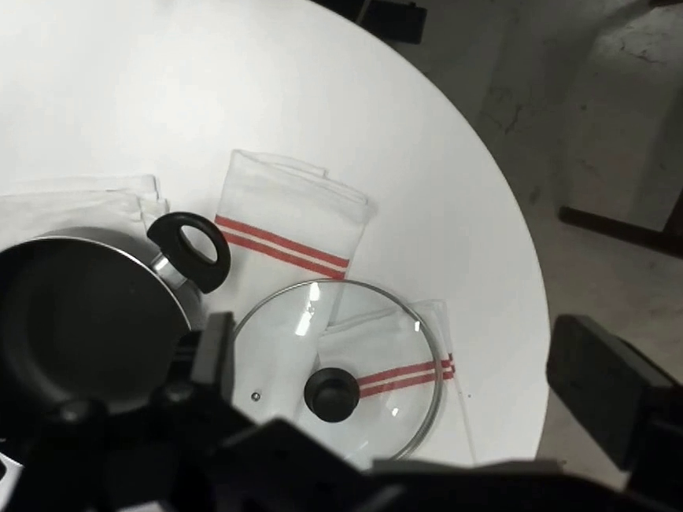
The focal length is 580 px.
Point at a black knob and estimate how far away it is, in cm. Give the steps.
Pixel: (330, 386)
Opposite edges: (313, 374), (351, 412)
Span in pixels = sqrt((351 - 313)^2 + (412 - 374)^2) = 54 px
True span: about 6.0 cm
Distance from the camera = focal length * true span / span in pixels = 580 * 6.0 / 54 = 64.4 cm
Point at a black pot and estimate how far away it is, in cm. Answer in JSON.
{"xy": [75, 309], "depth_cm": 65.0}
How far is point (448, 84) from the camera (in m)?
1.34
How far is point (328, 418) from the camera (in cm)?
61.8
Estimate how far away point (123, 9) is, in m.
0.59
